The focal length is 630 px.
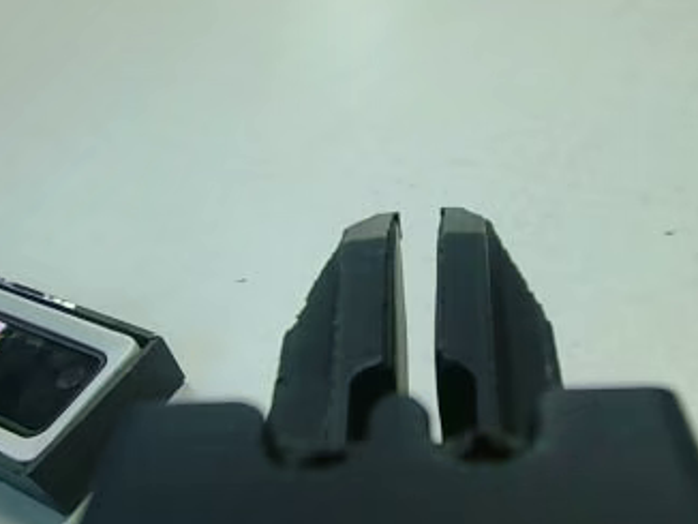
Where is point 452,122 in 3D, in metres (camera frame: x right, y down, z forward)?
(0.048, -0.065, 0.292)

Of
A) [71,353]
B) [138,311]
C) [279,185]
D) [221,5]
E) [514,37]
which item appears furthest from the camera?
[221,5]

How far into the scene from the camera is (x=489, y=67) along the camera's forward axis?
0.329 metres

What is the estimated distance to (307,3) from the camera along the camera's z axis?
1.427 ft

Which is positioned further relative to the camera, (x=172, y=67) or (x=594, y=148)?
(x=172, y=67)

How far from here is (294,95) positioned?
0.337m

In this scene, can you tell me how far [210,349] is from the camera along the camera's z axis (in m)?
0.214

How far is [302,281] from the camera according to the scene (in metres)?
0.231

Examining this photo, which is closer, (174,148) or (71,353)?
(71,353)

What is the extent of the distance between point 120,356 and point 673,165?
21.2cm

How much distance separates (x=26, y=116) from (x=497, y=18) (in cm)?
27.1

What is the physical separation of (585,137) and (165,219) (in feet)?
0.596

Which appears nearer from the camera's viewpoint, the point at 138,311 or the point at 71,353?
the point at 71,353

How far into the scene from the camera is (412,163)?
274 millimetres

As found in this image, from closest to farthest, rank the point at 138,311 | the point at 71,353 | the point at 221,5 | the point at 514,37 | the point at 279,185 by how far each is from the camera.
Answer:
the point at 71,353 → the point at 138,311 → the point at 279,185 → the point at 514,37 → the point at 221,5

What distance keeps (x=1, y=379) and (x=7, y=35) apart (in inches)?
14.18

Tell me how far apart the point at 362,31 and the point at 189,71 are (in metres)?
0.105

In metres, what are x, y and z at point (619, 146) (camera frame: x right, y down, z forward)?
(0.114, -0.049, 0.258)

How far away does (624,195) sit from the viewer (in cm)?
23.5

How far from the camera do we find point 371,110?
1.025 feet

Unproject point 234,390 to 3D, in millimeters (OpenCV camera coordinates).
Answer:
(-35, 39, 200)

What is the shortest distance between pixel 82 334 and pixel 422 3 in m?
0.309

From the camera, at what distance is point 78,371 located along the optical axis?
18.9 cm
